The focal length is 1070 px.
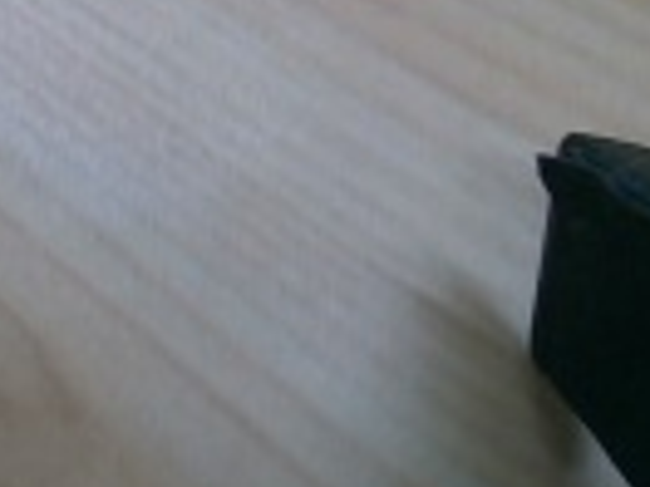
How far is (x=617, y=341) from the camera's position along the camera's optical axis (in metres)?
0.095

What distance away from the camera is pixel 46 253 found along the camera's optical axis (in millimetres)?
118

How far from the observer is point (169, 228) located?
0.122 m

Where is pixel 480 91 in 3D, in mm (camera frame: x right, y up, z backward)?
(18, 19, -136)

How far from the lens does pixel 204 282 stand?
0.399 ft

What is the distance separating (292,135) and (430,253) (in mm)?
20

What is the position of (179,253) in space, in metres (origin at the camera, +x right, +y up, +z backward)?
(-0.017, -0.001, -0.122)

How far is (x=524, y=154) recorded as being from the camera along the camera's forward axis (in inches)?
5.38

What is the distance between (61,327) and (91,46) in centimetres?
3.5

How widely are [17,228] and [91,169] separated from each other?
0.45 inches

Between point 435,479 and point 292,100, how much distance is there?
1.77 inches

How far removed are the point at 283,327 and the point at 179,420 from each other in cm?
1.6

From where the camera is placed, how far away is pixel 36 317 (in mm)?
116

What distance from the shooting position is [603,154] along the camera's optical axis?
98mm

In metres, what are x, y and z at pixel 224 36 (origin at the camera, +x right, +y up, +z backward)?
(-0.012, 0.025, -0.130)

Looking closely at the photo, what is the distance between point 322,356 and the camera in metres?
0.122

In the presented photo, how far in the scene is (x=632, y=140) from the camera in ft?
0.463
